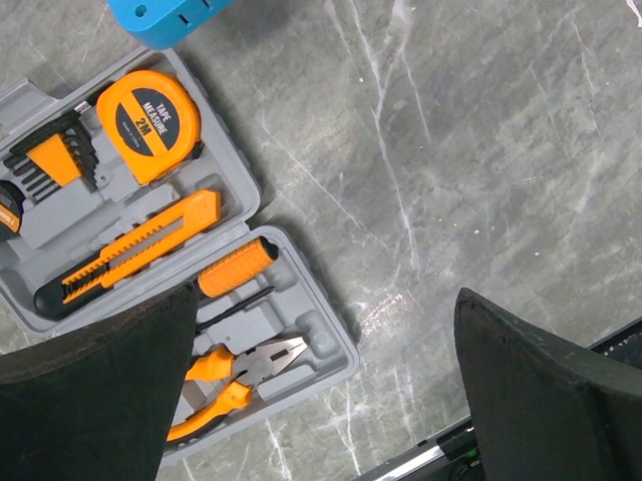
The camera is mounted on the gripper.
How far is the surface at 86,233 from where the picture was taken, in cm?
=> About 31.7 cm.
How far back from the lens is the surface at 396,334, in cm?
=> About 31.3 cm.
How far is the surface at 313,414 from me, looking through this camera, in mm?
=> About 335 mm.
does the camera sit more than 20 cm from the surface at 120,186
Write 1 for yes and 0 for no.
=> 1
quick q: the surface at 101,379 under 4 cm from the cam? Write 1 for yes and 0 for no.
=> 0
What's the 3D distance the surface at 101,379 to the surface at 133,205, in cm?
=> About 22.6 cm.
